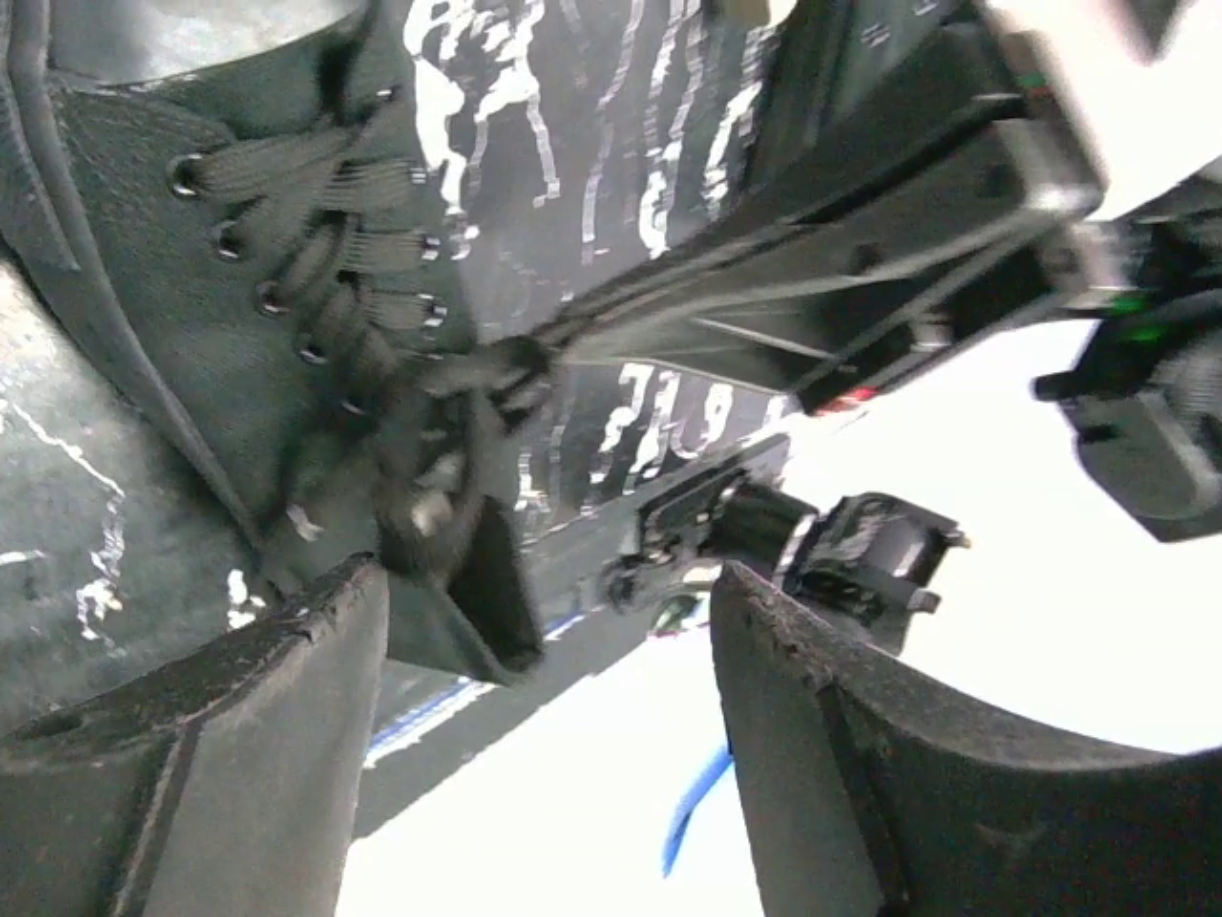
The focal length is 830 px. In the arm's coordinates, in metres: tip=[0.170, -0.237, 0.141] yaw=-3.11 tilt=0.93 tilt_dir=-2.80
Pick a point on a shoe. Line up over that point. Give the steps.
Shoe: pixel (216, 201)
Going straight down, the gripper lands at: (245, 402)
Gap right in the picture ≈ 0.002 m
Gap up in the picture ≈ 0.048 m
Picture right, in the arm's axes = (cos(yaw), sin(yaw)) = (cos(-3.11), sin(-3.11)) = (-1.000, -0.032)
Picture up, in the arm's axes = (-sin(yaw), cos(yaw)) = (0.032, -1.000)
Move = gap right × picture right + gap up × picture up = 0.002 × (-1.000, -0.032) + 0.048 × (0.032, -1.000) = (0.000, -0.048) m
Goal = tip + move = (0.170, -0.237) + (0.000, -0.048) = (0.170, -0.285) m
Length of the move = √(0.000² + (-0.048)²) = 0.048 m
Lined up before moving (within 0.02 m)? 0.048 ≥ 0.02, so no
